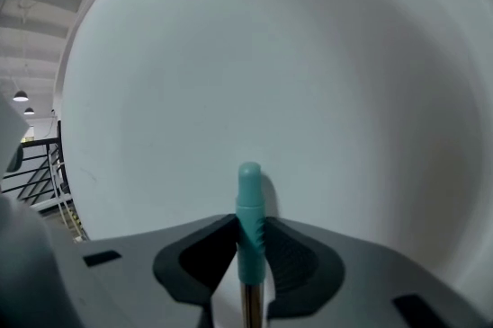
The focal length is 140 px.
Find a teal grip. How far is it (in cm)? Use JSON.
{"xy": [250, 209], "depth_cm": 9.7}
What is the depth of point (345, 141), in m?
0.087
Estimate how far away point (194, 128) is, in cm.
12.0
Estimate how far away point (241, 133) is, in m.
0.108
